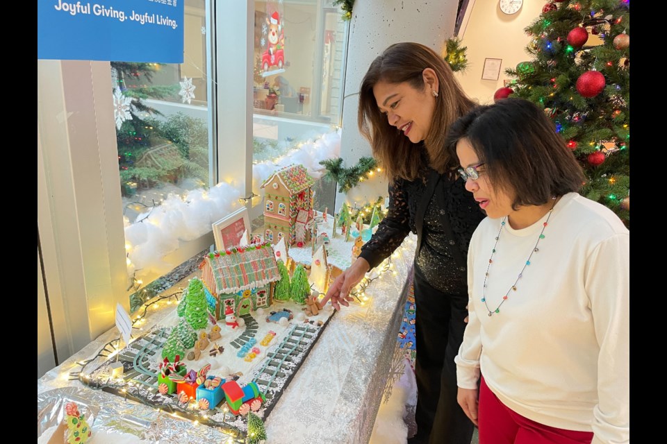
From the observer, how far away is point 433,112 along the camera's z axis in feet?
4.16

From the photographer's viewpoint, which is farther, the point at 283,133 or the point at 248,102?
the point at 283,133

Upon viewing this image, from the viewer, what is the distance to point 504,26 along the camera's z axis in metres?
5.46

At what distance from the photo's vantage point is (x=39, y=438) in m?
0.87

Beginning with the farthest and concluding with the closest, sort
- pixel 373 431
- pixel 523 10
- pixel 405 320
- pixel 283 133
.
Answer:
pixel 523 10 > pixel 283 133 > pixel 405 320 > pixel 373 431

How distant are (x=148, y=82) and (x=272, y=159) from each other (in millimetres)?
1286

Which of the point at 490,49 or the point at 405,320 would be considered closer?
the point at 405,320

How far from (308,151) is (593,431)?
263 centimetres

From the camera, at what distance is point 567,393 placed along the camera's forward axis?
2.80 ft

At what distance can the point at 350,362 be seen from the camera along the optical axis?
1.29 metres

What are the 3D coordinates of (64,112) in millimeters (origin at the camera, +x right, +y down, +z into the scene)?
(-729, -297, 1076)

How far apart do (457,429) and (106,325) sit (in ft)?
4.11

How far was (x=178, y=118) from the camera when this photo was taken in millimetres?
1793

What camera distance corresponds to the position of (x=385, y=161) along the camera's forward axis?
146 centimetres

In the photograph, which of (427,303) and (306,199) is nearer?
(427,303)

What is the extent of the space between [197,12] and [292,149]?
1421 millimetres

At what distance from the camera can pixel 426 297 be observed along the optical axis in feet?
4.77

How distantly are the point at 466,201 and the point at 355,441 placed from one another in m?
0.77

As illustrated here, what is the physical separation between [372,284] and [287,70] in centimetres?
187

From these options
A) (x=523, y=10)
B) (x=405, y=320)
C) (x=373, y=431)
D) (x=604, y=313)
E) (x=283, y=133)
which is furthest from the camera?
(x=523, y=10)

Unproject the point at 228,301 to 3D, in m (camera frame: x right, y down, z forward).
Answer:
(-0.38, 0.29, 1.43)

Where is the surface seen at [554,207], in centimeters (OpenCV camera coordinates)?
(49, -3, 87)

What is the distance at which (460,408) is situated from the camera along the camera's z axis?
1339 mm
